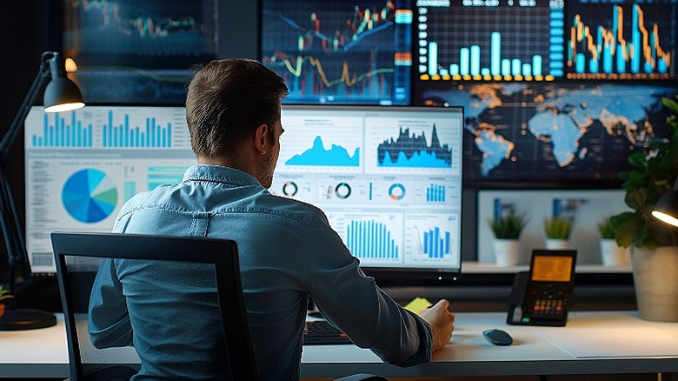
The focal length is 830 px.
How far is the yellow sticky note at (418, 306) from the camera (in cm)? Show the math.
Edge pixels: (404, 307), (432, 304)
True size across the view ≈ 7.9 cm
Size in the image = √((432 − 404)² + (307 − 304)²) = 28 px
Depth = focal length × true size / size in the image = 830 × 7.9 / 28 = 234.2 cm
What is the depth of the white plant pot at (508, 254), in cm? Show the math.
Edge pixels: (506, 239), (506, 267)
True size across the view ≈ 9.3 cm
Size in the image = 267 − 239 = 28 px
Depth = focal length × true size / size in the image = 830 × 9.3 / 28 = 275.7 cm
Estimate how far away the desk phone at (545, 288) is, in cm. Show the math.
Edge pixels: (541, 249), (541, 326)
True size across the view ≈ 21.9 cm
Size in the image = 326 − 249 = 77 px
Depth = focal length × true size / size in the image = 830 × 21.9 / 77 = 236.1 cm
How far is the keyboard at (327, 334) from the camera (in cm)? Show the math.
Edge pixels: (303, 343), (352, 342)
True size across the view ≈ 12.3 cm
Size in the image = √((352 − 303)² + (343 − 342)²) = 49 px
Depth = focal length × true size / size in the image = 830 × 12.3 / 49 = 208.3 cm
